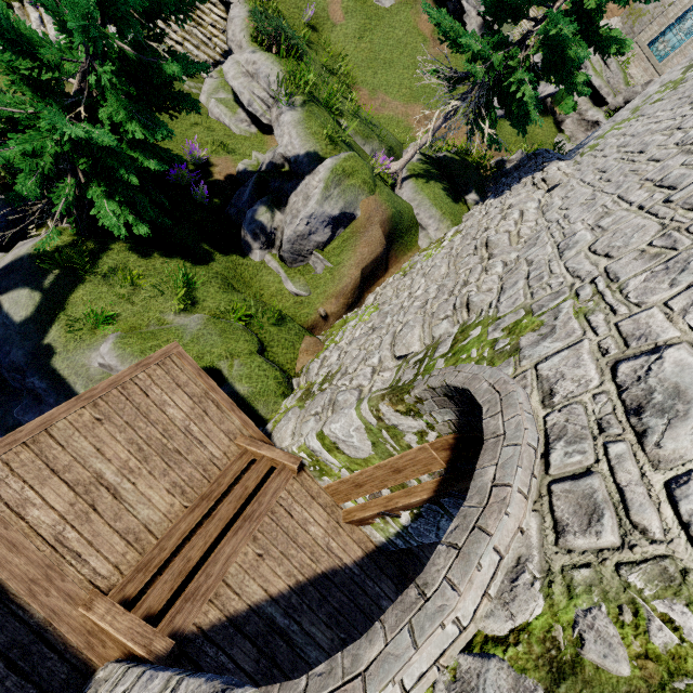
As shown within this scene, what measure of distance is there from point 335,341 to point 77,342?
5.23m

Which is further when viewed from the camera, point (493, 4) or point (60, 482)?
point (493, 4)

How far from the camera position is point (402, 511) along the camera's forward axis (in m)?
5.09

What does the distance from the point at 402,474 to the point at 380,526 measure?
1338mm

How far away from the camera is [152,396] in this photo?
200 inches

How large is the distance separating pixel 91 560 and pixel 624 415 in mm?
5088

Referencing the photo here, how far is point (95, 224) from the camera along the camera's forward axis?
334 inches

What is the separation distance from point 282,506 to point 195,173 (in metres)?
9.09

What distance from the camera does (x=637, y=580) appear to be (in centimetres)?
122

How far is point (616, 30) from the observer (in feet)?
27.8

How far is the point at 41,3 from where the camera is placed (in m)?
5.62

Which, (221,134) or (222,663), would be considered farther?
(221,134)

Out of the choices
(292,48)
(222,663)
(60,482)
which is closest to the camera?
(222,663)

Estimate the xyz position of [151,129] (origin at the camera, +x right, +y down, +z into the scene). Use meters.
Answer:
(-3.49, -3.88, 6.19)

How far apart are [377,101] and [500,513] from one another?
18.6 m

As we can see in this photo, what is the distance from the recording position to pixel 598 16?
825 cm

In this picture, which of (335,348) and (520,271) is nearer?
(520,271)

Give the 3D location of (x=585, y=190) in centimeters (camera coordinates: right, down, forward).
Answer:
(446, -292, 648)

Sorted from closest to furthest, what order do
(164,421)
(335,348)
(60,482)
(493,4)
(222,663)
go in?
(222,663) → (60,482) → (164,421) → (335,348) → (493,4)

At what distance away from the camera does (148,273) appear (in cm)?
777

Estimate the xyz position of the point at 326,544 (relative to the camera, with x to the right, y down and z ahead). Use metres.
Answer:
(-0.30, 2.92, 5.12)

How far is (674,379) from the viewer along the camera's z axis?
5.82 ft

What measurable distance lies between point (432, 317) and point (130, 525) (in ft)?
16.8
